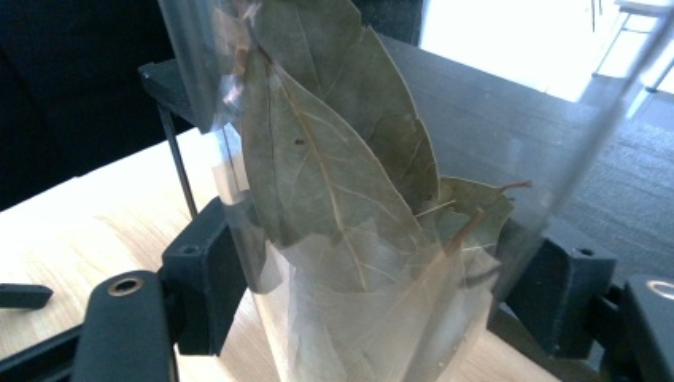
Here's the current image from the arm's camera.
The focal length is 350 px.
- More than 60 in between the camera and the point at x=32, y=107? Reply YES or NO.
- NO.
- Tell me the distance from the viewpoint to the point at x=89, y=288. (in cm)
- 35.4 cm.
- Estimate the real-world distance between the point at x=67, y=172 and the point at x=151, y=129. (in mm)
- 282 mm.
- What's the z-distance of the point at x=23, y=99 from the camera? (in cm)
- 89.4 cm.
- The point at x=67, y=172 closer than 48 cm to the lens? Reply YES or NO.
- NO.
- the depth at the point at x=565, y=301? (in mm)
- 70 mm.
